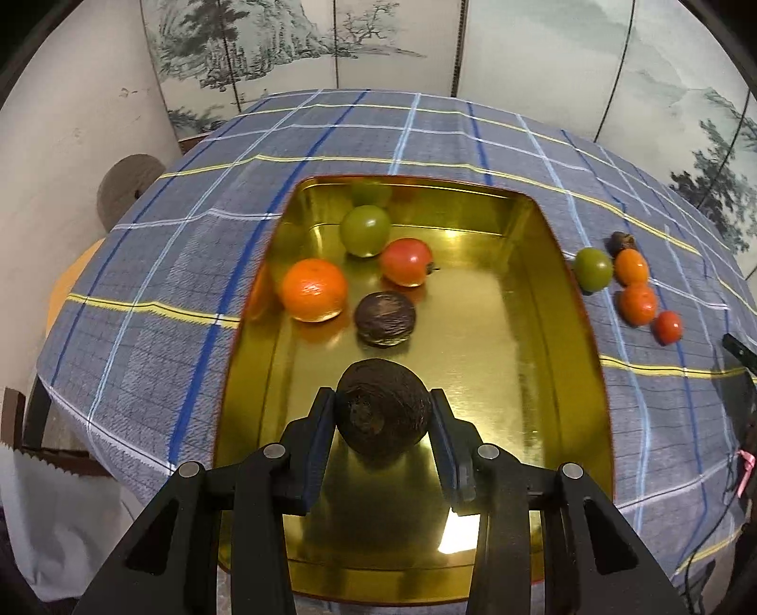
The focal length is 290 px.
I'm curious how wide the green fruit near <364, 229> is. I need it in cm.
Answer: The green fruit near <364, 229>: about 3 cm.
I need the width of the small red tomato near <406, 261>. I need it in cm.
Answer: About 3 cm, judging by the image.
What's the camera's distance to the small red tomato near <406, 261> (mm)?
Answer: I'd estimate 177 mm.
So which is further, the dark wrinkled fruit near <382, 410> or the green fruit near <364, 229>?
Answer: The green fruit is the more distant one.
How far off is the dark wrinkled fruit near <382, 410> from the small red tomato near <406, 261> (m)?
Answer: They're about 0.10 m apart.
